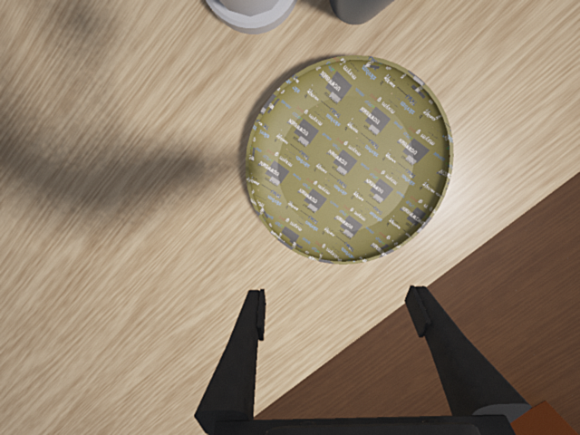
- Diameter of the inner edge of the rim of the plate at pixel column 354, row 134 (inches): 8 in
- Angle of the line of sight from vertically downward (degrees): 18 degrees
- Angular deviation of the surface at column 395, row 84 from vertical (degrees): 61 degrees
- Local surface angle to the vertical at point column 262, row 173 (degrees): 65 degrees
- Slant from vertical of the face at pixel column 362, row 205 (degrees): 90 degrees
